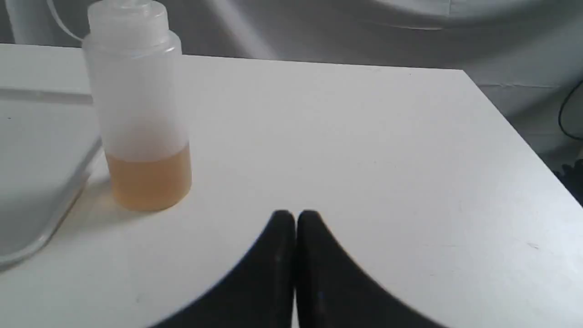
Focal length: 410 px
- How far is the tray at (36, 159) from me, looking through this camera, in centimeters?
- approx. 41.0 cm
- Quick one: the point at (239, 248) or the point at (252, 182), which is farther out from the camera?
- the point at (252, 182)
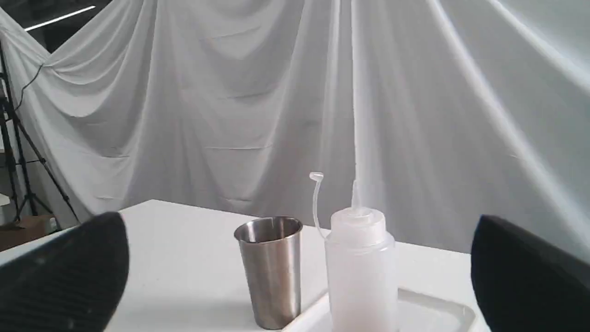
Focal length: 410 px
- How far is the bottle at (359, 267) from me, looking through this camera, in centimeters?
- approx. 38.1 cm
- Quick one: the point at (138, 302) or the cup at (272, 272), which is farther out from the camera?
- the point at (138, 302)
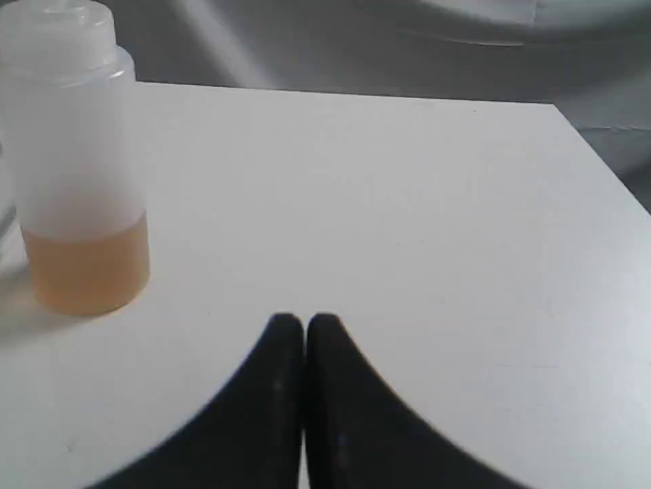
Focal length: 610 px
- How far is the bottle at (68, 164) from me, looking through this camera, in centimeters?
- approx. 31.3 cm
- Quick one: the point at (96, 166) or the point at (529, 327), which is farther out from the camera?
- the point at (529, 327)
